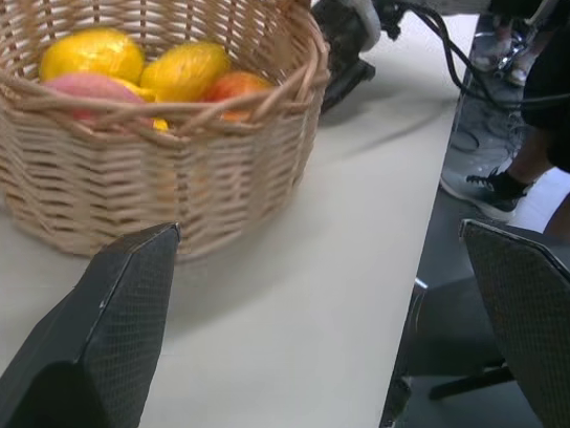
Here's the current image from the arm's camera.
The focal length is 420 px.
How far is it from the spot at pixel (144, 251) over to the basket @ (150, 163)?
=> 0.102 m
How far is it from the spot at pixel (350, 239) over to the spot at pixel (47, 133)?
=> 0.181 m
How far is it from the spot at pixel (257, 244) over to the spot at pixel (114, 210)?
=> 0.089 m
How far is it from the spot at pixel (527, 336) over to the spot at pixel (250, 16)?
=> 0.276 m
Find the distance between the basket @ (150, 163) and the camera.
=> 0.171 m
